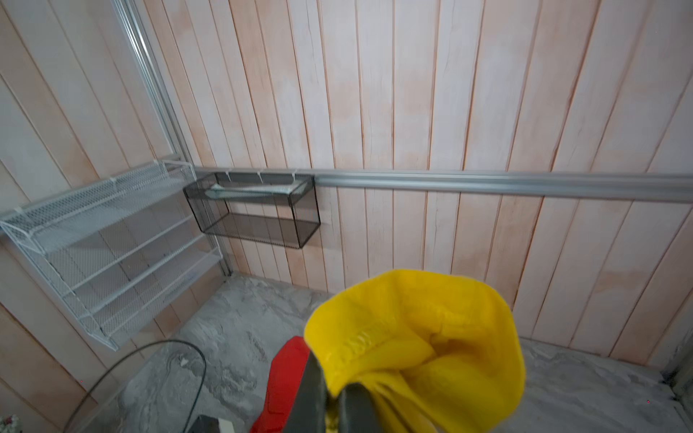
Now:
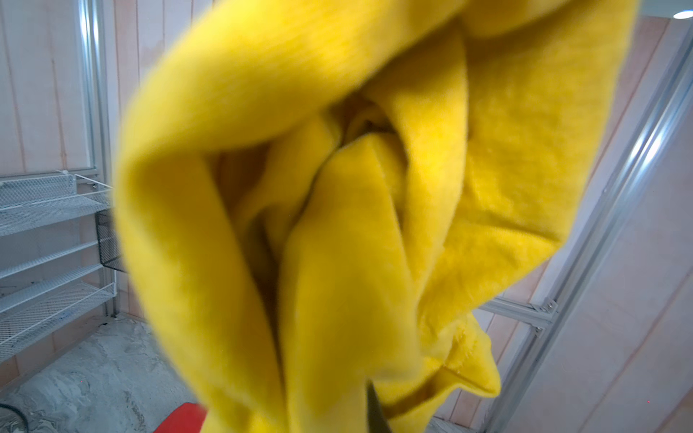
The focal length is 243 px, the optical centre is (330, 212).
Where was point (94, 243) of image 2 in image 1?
[192, 214]
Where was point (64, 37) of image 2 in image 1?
[114, 36]
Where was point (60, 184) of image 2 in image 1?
[155, 171]
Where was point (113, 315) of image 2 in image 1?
[229, 274]
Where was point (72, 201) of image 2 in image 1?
[163, 182]
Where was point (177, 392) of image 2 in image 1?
[285, 330]
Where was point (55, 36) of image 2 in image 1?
[108, 39]
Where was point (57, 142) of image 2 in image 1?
[143, 137]
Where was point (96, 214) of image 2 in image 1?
[184, 190]
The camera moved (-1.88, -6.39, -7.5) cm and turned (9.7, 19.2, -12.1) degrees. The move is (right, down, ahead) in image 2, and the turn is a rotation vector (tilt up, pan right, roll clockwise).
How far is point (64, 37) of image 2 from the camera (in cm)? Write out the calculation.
Same point in image 1: (114, 36)
Lens distortion: small, but non-square pixels can throw off triangulation
Depth by eye ≈ 54.9 cm
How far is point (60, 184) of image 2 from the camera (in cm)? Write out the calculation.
Same point in image 1: (155, 171)
Lens distortion: small
With the camera's turn undone = (155, 171) rotated by (-9.7, -19.2, 12.1) degrees = (10, 146)
Parallax in x = 10 - 60 = -50 px
Pixels from centre = 10 - 330 = -320 px
Depth = (focal length × move right - pixels from centre × move ahead) / parallax = (243 × (-1.88) - (-320) × (-7.5)) / (-50) = (-456.84 - 2400) / (-50) = -2856.84 / (-50) = 57.1 cm
